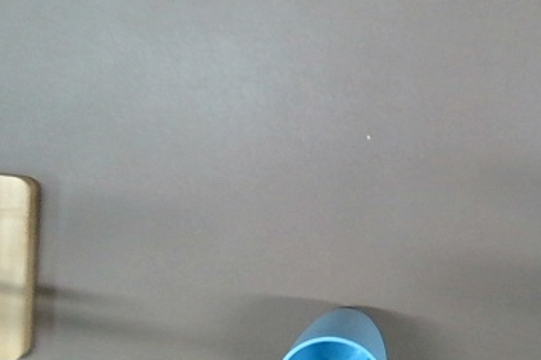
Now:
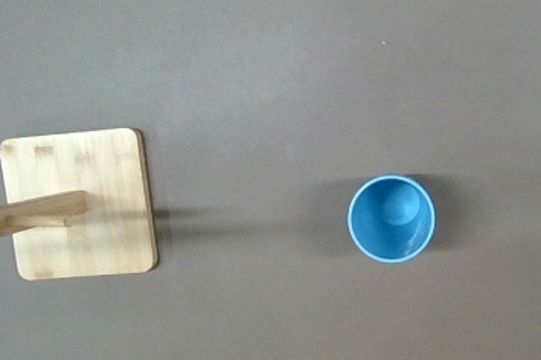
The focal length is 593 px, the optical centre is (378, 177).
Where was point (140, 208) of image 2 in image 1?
[18, 281]
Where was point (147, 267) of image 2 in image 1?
[13, 357]
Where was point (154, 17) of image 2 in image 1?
[82, 43]
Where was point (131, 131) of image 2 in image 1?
[24, 183]
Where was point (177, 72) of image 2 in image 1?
[98, 119]
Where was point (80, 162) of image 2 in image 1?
out of view
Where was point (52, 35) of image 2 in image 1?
out of view
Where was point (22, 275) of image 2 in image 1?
out of view
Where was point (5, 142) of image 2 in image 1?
out of view
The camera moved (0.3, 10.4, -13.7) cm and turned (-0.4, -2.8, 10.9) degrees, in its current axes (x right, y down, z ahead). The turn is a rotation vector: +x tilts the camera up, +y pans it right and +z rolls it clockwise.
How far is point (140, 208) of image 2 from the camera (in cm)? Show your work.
Same point in image 1: (18, 281)
Lens distortion: small
With the camera's turn undone = (18, 281) rotated by (0.4, 2.8, -10.9) degrees = (82, 336)
Disparity in y = 336 − 208 = 128 px
Pixels from centre = 336 − 177 = 159 px
Depth = (focal length × move down − pixels from centre × move ahead) / disparity = (593 × 10.4 − 159 × (-13.7)) / 128 = (6167.2 − (-2178.3)) / 128 = 8345.5 / 128 = 65.2 cm
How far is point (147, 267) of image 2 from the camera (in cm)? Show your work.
Same point in image 1: (13, 357)
Lens distortion: small
With the camera's turn undone = (13, 357) rotated by (0.4, 2.8, -10.9) degrees = (91, 409)
Disparity in y = 409 − 267 = 142 px
Pixels from centre = 409 − 177 = 232 px
Depth = (focal length × move down − pixels from centre × move ahead) / disparity = (593 × 10.4 − 232 × (-13.7)) / 142 = (6167.2 − (-3178.4)) / 142 = 9345.6 / 142 = 65.8 cm
